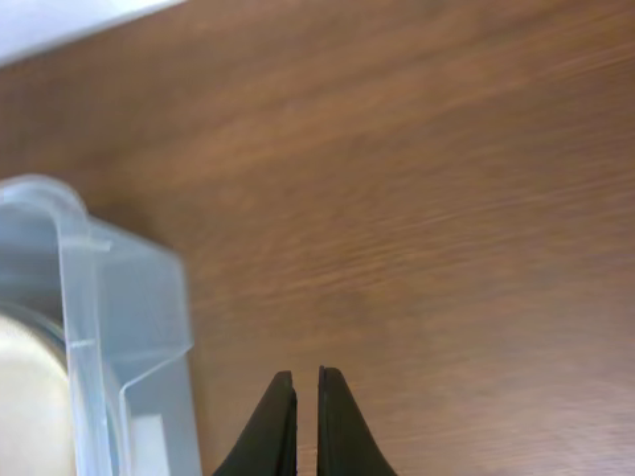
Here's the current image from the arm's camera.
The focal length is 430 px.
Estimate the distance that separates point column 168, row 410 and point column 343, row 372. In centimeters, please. 11.8 centimeters.
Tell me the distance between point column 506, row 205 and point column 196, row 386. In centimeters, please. 24.2 centimeters.
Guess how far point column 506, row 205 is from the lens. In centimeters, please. 28.2 centimeters.
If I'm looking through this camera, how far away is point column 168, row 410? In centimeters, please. 27.7 centimeters.
